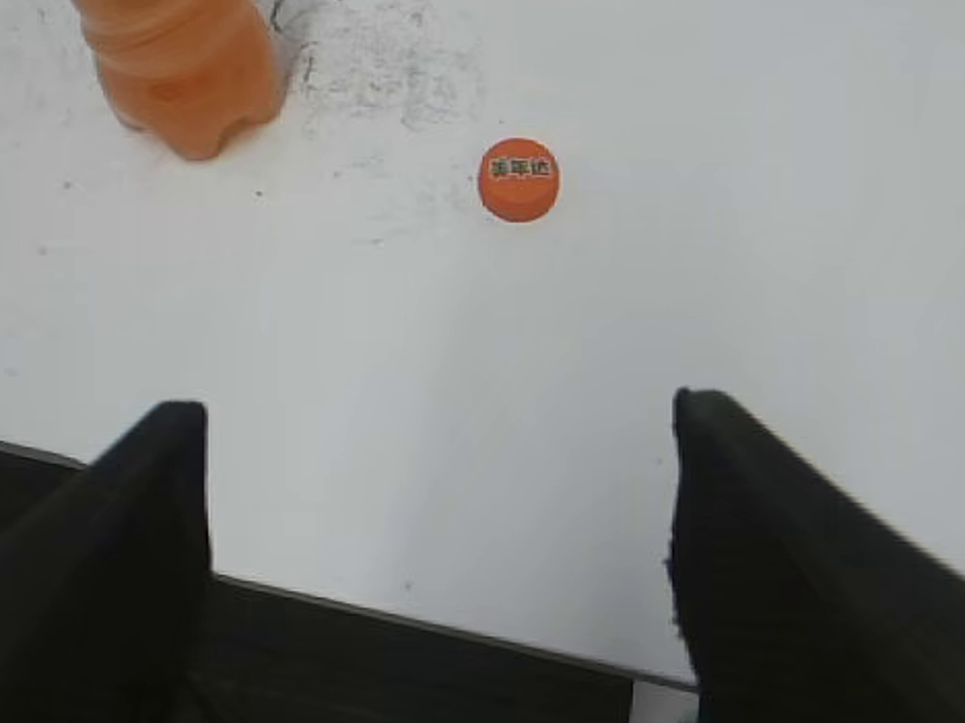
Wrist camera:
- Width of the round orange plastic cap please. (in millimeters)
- 28 mm
